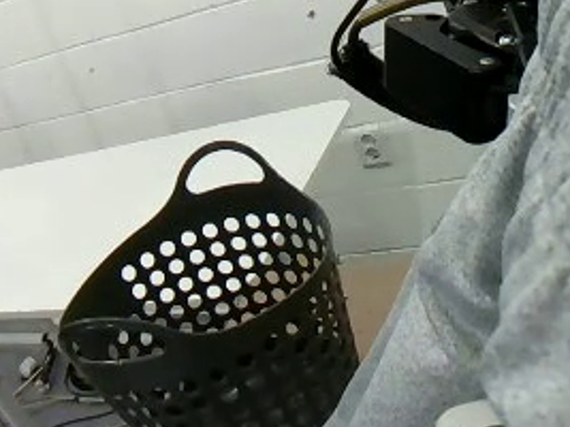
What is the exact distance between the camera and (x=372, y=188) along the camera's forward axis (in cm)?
203.3

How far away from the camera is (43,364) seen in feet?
8.952

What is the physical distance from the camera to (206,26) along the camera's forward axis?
1.884 meters

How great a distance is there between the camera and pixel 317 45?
1.803 metres

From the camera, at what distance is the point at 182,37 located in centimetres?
192.2

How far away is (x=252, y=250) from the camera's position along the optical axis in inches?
29.80

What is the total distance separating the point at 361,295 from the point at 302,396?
0.266 m

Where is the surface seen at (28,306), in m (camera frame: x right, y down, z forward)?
(-0.397, 0.148, 1.148)

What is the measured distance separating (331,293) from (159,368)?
15.9 cm

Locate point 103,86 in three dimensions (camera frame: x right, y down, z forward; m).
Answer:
(-0.511, -0.339, 2.093)

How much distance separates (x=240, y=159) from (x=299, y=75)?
58.9 cm

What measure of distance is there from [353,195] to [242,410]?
1.511 metres

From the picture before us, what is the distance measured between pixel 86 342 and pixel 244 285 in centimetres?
21.5

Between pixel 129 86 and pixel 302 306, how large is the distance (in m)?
1.602

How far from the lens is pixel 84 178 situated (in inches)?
60.27

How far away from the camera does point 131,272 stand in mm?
725

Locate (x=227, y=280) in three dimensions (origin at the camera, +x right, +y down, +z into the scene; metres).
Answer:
(-0.060, 0.069, 0.787)

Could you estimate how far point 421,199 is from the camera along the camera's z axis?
78.91 inches
